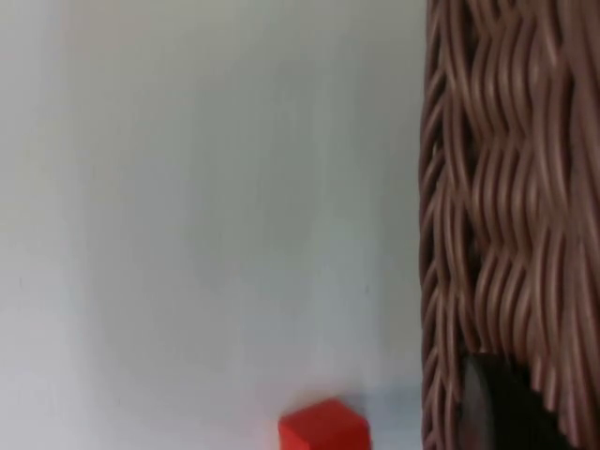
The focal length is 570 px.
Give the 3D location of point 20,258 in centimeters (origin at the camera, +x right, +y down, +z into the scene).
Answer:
(-9.8, 0.8, 20.2)

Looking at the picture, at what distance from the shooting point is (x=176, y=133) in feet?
0.73

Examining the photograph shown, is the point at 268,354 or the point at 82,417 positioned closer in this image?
the point at 82,417

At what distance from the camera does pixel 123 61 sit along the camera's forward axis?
0.21m

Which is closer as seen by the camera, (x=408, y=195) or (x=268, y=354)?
(x=268, y=354)

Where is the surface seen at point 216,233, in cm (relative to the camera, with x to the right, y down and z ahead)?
(-3.6, -0.1, 23.4)

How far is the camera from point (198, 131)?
0.744ft

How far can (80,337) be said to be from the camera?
213 millimetres

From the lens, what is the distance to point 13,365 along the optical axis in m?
0.20

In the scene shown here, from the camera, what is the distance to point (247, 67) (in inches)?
9.21

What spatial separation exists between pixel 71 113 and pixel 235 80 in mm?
64

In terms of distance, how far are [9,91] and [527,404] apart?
18.4 cm

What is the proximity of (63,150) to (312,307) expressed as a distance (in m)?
0.12

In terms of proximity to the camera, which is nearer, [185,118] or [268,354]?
[185,118]

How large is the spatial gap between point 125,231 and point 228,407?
0.283ft

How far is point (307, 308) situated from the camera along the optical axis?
0.26 metres

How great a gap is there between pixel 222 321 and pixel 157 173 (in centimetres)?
6.6

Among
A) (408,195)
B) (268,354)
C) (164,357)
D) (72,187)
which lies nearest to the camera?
(72,187)

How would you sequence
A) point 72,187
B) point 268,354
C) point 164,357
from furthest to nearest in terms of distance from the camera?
point 268,354 → point 164,357 → point 72,187

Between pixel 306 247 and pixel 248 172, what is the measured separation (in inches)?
1.67

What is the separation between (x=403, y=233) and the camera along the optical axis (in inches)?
10.95

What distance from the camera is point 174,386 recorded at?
232 millimetres

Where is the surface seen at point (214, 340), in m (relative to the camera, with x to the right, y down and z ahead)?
(-0.037, 0.044, 0.238)
